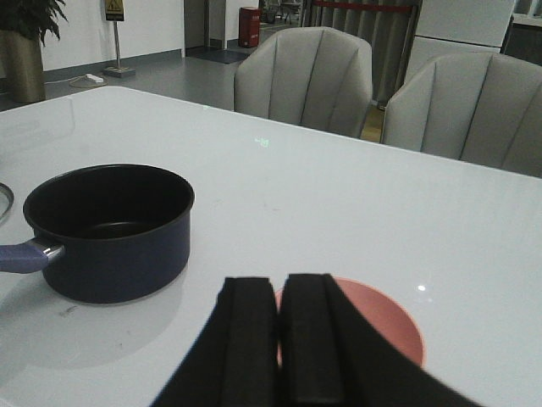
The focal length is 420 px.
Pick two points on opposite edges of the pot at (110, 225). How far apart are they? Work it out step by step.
Physical size ≈ 15.5 cm
Edges: (31, 227), (189, 239)
Apparent size = √((189 − 31)² + (239 − 227)²) = 158 px
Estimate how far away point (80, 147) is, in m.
0.78
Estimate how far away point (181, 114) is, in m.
1.00
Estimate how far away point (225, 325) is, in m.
0.09
